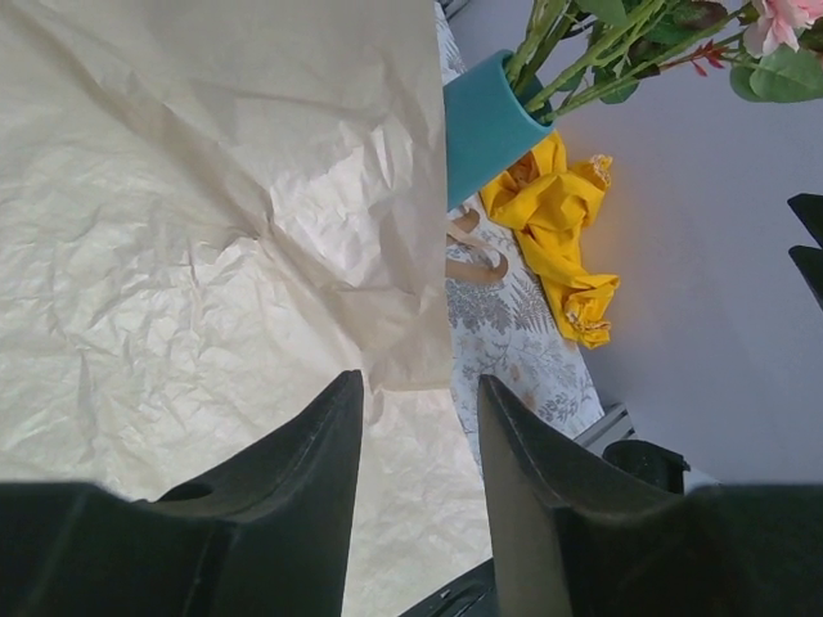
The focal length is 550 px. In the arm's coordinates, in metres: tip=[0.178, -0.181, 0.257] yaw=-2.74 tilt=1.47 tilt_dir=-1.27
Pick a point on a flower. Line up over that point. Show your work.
Flower: pixel (763, 35)
Where the gripper would land: (100, 517)
Offset right in the picture ~ 0.194 m
Offset up in the picture ~ 0.272 m
Picture right, in the arm's axes = (cos(yaw), sin(yaw)) = (cos(-2.74), sin(-2.74)) = (-0.920, -0.391)
Picture up, in the arm's axes = (-sin(yaw), cos(yaw)) = (0.391, -0.920)
Move = offset right * picture right + offset up * picture up = 0.194 * (-0.920, -0.391) + 0.272 * (0.391, -0.920) = (-0.072, -0.326) m
Target = tip + move = (0.178, -0.181) + (-0.072, -0.326) = (0.106, -0.507) m
Distance to move = sqrt((-0.072)**2 + (-0.326)**2) = 0.334 m
Already lined up (within 0.02 m)? 0.334 >= 0.02, so no
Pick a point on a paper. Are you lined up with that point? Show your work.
Paper: pixel (165, 160)
Where the gripper would land: (100, 517)
Offset right in the picture ~ -0.033 m (measured in the arm's xy plane; from this camera angle, the point appears right of the landing spot)
Offset up in the picture ~ 0.243 m
Picture right, in the arm's axes = (cos(yaw), sin(yaw)) = (cos(-2.74), sin(-2.74)) = (-0.920, -0.391)
Picture up, in the arm's axes = (-sin(yaw), cos(yaw)) = (0.391, -0.920)
Move = offset right * picture right + offset up * picture up = -0.033 * (-0.920, -0.391) + 0.243 * (0.391, -0.920) = (0.125, -0.211) m
Target = tip + move = (0.178, -0.181) + (0.125, -0.211) = (0.303, -0.392) m
Distance to move = sqrt(0.125**2 + (-0.211)**2) = 0.245 m
Lined up (within 0.02 m)? 0.245 >= 0.02, so no
